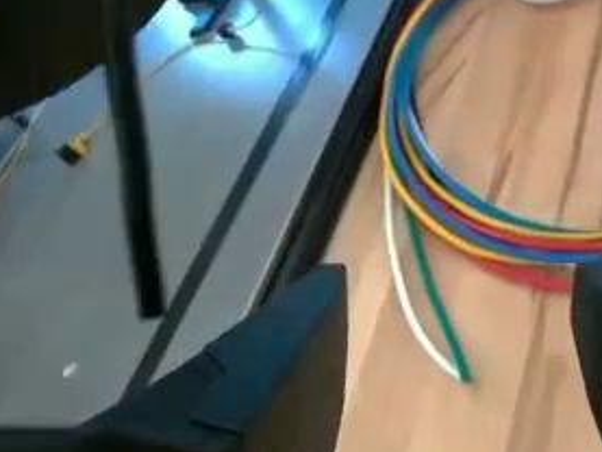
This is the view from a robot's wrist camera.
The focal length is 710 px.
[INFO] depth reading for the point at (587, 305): 9.3 centimetres.
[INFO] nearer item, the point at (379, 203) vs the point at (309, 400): The point at (309, 400).
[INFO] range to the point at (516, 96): 41.7 centimetres.
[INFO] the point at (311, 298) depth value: 9.2 centimetres.
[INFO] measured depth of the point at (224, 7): 279.7 centimetres.
